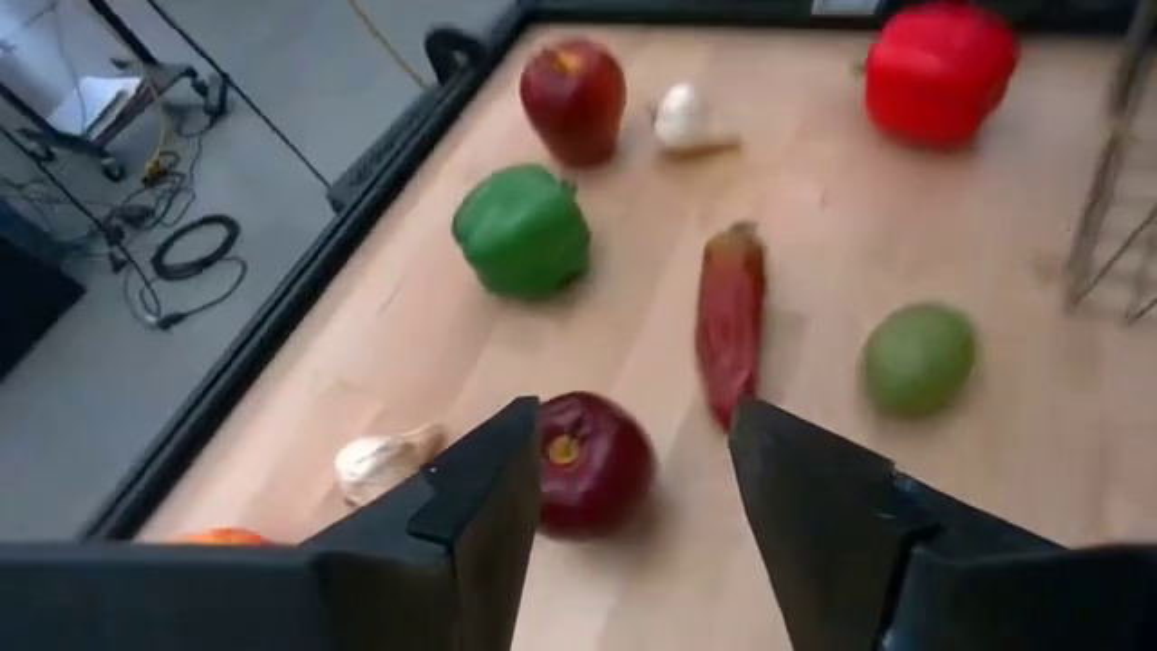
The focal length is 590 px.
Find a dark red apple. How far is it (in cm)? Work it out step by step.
Location: (597, 445)
Opposite edges: (596, 396), (599, 533)
Apparent size = sqrt((599 - 596)^2 + (533 - 396)^2) = 137 px
True size: about 6.0 cm
Depth = focal length * true size / apparent size = 590 * 6.0 / 137 = 25.8 cm
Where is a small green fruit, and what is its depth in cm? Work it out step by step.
Location: (922, 344)
Opposite edges: (919, 304), (919, 415)
Apparent size = 415 - 304 = 111 px
True size: about 5.5 cm
Depth = focal length * true size / apparent size = 590 * 5.5 / 111 = 29.2 cm
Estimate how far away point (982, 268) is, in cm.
34.1
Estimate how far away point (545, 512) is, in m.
0.253
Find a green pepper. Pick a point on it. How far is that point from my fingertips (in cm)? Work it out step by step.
Where the fingertips would meet: at (637, 433), depth: about 11.0 cm
Green pepper: at (519, 225), depth: about 35.7 cm
Forward = object depth - fingertip depth = 35.7 - 11.0 = 24.7 cm
Right of the fingertips: about -4.9 cm
Down from the fingertips: about -8.4 cm
Straight-line distance = sqrt(forward^2 + right^2 + down^2) = sqrt(24.7^2 + (-4.9)^2 + (-8.4)^2) = 26.5 cm
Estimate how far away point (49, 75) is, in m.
2.527
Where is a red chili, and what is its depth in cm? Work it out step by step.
Location: (733, 281)
Opposite edges: (696, 323), (761, 328)
Apparent size = sqrt((761 - 696)^2 + (328 - 323)^2) = 65 px
True size: about 3.6 cm
Depth = focal length * true size / apparent size = 590 * 3.6 / 65 = 32.7 cm
